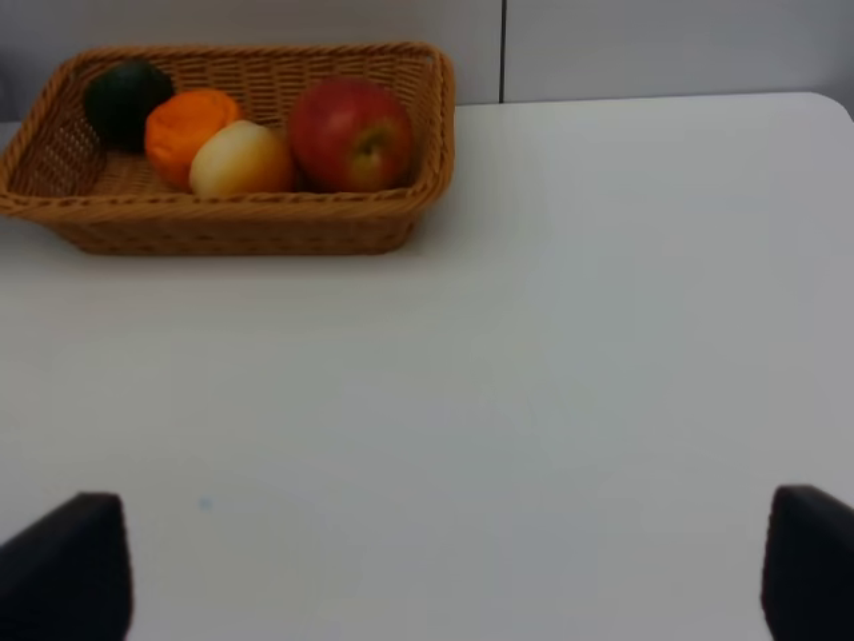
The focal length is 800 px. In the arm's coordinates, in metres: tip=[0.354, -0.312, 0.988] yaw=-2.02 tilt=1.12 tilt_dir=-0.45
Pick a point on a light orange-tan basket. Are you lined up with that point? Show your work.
Light orange-tan basket: pixel (242, 231)
Where the gripper would land if lowered straight down: below the picture
Offset right in the picture ≈ -0.126 m
Offset up in the picture ≈ 0.344 m
Picture right, in the arm's axes = (cos(yaw), sin(yaw)) = (cos(-2.02), sin(-2.02)) = (-0.434, -0.901)
Picture up, in the arm's axes = (-sin(yaw), cos(yaw)) = (0.901, -0.434)
Move = offset right × picture right + offset up × picture up = -0.126 × (-0.434, -0.901) + 0.344 × (0.901, -0.434) = (0.365, -0.036) m
Target = tip + move = (0.354, -0.312) + (0.365, -0.036) = (0.719, -0.348) m
Distance to move = √(0.365² + (-0.036)²) = 0.367 m
Lined up (within 0.02 m)? 0.367 ≥ 0.02, so no
